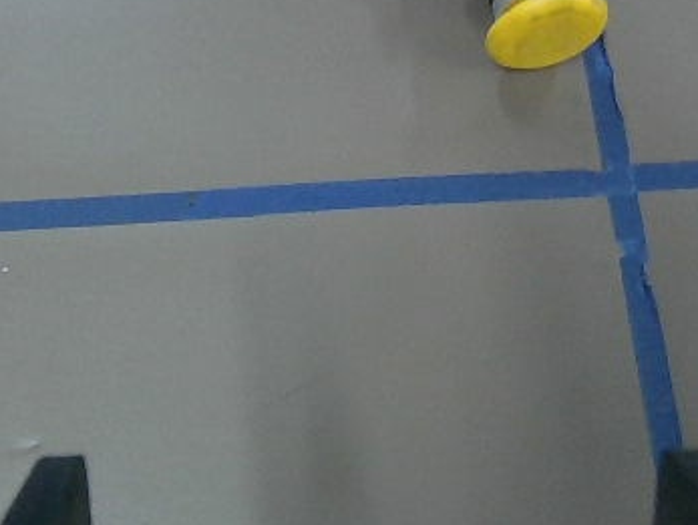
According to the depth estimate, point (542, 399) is 11.0 inches from the camera.
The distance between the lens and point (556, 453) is 10.8 inches.
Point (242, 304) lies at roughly 11.2 inches from the camera.
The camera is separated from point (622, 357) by 11.2 inches.
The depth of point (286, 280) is 11.3 inches.
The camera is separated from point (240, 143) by 11.9 inches.
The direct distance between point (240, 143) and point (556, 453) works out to 5.4 inches.
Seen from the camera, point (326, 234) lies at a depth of 11.5 inches.
